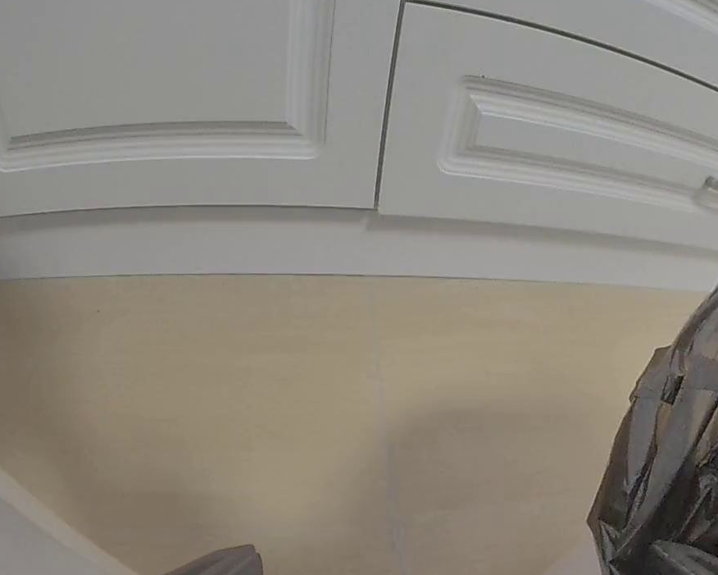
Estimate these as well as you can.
Using depth, how far is point x=315, y=260 from point x=522, y=36 in inches? Roughly is fine.
=> 11 in
What's the depth of point x=382, y=502 in this frame in inches? Roughly is fine.
=> 11 in
Let me know the depth of point x=475, y=269. Answer in inches. Roughly is fine.
=> 18 in
Relative to the camera, is point x=522, y=36 farther off than point x=619, y=382? Yes or no?
=> no
What's the camera's distance to point x=182, y=87 in inches? Roughly is fine.
=> 12 in
Find the real distance, not the image one, between point x=619, y=382 and point x=533, y=565. Answer in inches. Roughly is fine.
=> 8 in
